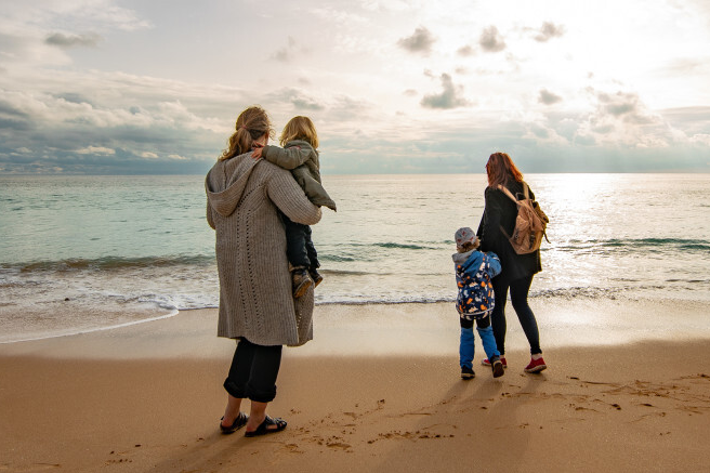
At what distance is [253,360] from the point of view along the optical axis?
14.8ft

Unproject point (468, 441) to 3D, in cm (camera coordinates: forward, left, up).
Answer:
(449, -89, -153)

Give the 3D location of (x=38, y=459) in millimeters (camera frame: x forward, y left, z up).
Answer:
(4527, 2232, -1556)

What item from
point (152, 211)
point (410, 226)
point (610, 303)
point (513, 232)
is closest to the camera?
point (513, 232)

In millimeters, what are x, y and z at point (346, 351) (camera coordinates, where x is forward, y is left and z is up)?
(7265, 53, -1379)

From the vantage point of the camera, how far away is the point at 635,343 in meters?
7.22

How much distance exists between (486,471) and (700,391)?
2.80m

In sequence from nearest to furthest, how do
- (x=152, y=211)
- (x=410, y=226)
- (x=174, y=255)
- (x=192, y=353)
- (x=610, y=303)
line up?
1. (x=192, y=353)
2. (x=610, y=303)
3. (x=174, y=255)
4. (x=410, y=226)
5. (x=152, y=211)

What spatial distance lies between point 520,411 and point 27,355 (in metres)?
5.93

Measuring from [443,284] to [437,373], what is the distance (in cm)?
687

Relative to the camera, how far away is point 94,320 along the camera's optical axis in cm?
971

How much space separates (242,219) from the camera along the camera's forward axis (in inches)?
172

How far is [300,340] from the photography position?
4.36 m

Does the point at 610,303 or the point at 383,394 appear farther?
the point at 610,303

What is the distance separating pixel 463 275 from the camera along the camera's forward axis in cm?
591

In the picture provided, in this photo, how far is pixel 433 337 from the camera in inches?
312

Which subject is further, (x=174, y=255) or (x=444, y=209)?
(x=444, y=209)

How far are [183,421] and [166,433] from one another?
0.26 meters

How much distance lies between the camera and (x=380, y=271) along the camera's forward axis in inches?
612

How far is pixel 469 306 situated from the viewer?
19.6 feet

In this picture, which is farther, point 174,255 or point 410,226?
point 410,226

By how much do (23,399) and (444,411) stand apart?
3.96m

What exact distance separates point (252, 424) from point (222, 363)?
7.59 ft
